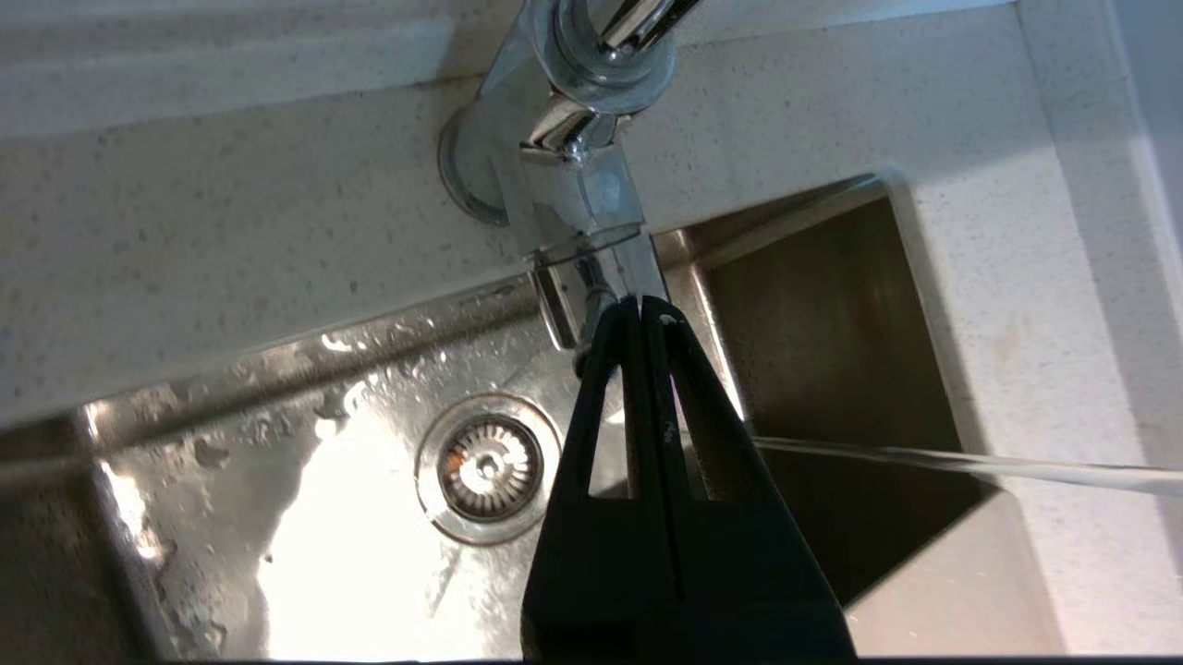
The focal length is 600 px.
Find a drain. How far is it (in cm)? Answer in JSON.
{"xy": [486, 465], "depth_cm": 47.7}
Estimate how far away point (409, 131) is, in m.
0.258
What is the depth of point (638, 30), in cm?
14.5
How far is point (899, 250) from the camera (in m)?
0.366
